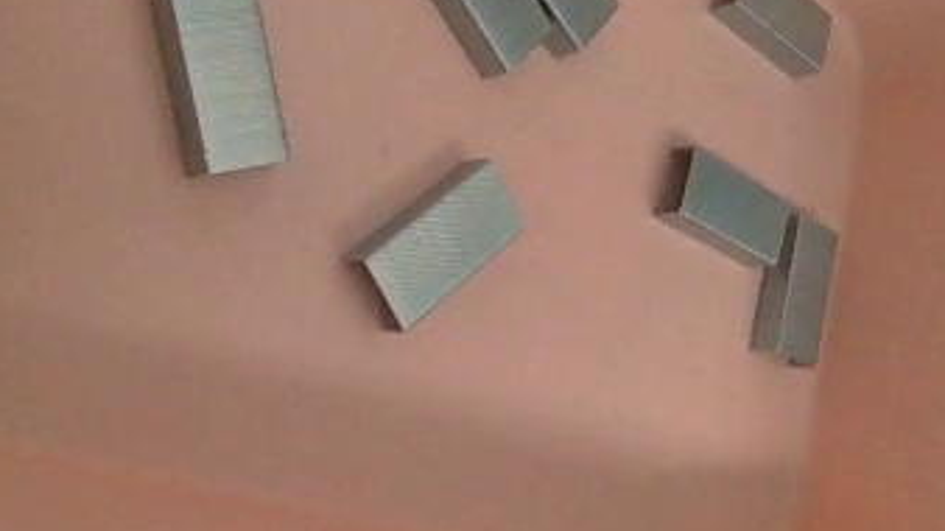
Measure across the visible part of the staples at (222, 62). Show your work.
Actual size ≈ 1.4 cm
Edge pixels: (166, 74), (270, 53)
Size in pixels = √((270 − 166)² + (74 − 53)²) = 106 px
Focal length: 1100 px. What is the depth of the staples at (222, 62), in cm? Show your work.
Distance = focal length × actual size / size in pixels = 1100 × 1.4 / 106 = 14.5 cm
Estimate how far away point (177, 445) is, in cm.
14.3
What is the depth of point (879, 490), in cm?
20.2
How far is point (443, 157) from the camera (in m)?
0.17
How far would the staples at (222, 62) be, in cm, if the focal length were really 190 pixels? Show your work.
Distance = focal length × actual size / size in pixels = 190 × 1.4 / 106 = 2.5 cm
